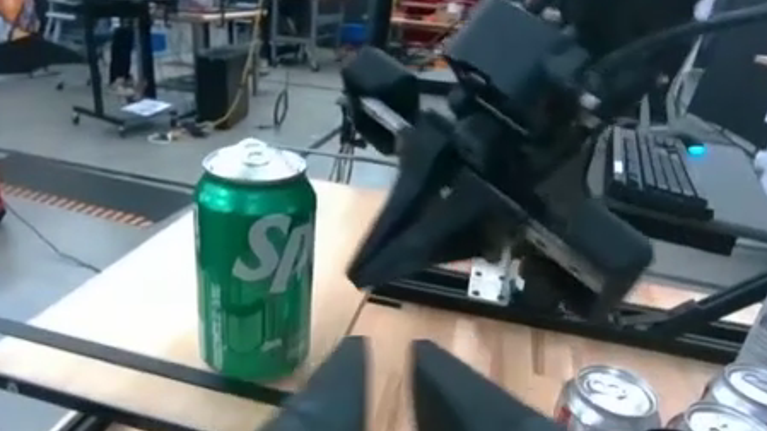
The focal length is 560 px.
I'm about to grab the green can located at (253, 192). How wide is it in mm?
Approximately 57 mm
Can you tell me whether the tall silver can located at (754, 389) or the green can located at (253, 192) is closer to the camera?
The green can
Report the point-to-point distance between the green can located at (253, 192) and the tall silver can located at (754, 389). [mm]
Approximately 376 mm
